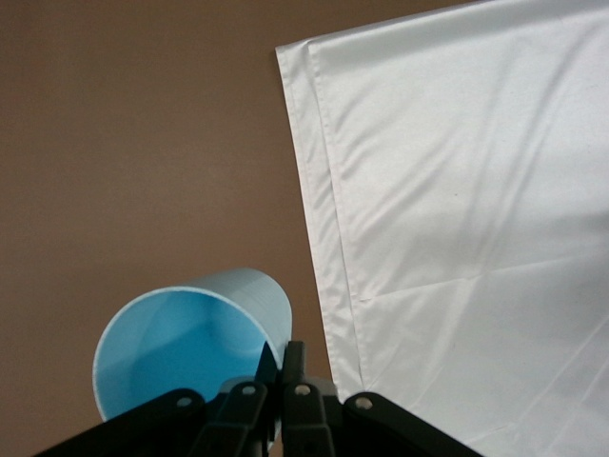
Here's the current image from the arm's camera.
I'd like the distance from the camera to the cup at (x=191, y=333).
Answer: about 202 mm
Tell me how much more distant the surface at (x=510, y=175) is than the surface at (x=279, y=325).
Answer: about 319 mm
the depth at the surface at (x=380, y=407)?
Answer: about 108 mm
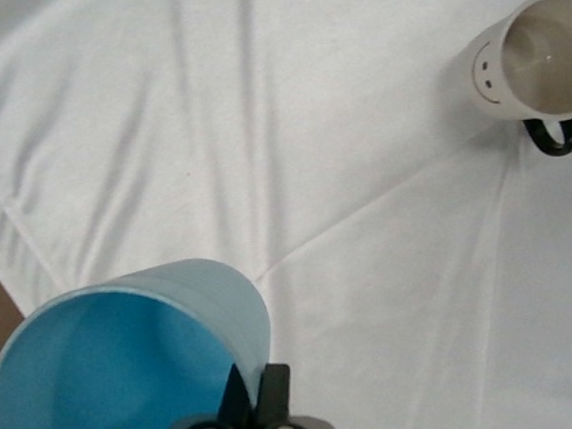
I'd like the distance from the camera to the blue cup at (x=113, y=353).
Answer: about 198 mm
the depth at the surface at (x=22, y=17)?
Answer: about 458 mm
